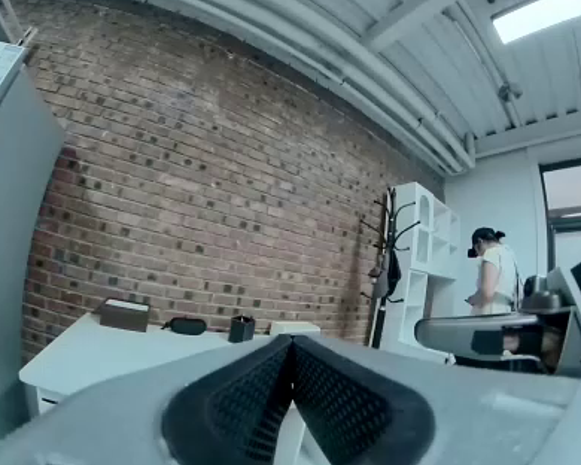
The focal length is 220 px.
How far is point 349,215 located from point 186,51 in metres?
1.548

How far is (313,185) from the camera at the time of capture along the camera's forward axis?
1.481m

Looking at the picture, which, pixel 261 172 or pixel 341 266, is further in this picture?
pixel 341 266

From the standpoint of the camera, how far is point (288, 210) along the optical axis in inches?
53.92

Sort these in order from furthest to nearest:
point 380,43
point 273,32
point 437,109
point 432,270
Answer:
point 437,109, point 432,270, point 380,43, point 273,32

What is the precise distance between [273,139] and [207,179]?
497mm

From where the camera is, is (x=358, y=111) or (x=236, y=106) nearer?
(x=236, y=106)

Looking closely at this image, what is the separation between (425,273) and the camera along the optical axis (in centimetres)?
164.3

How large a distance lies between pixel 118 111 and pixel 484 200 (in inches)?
134.70

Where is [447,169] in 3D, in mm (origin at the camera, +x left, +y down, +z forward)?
(-1971, -787, 2420)

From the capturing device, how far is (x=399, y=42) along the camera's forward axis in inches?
54.55

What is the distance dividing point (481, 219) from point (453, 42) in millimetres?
1884

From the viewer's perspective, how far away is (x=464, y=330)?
143mm

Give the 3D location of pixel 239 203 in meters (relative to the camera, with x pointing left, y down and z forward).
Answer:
(0.281, -0.159, 1.205)

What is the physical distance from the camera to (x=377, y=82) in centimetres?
150.1

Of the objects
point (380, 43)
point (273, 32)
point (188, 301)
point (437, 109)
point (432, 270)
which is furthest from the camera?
point (437, 109)

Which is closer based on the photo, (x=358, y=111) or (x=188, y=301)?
(x=188, y=301)

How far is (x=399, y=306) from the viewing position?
4.809 feet

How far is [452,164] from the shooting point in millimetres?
2259

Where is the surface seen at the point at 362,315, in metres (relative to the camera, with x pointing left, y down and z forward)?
(-0.568, 0.656, 1.674)

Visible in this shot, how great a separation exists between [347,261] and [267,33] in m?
1.658

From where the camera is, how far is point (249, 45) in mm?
1273

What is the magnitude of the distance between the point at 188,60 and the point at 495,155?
3.330 metres
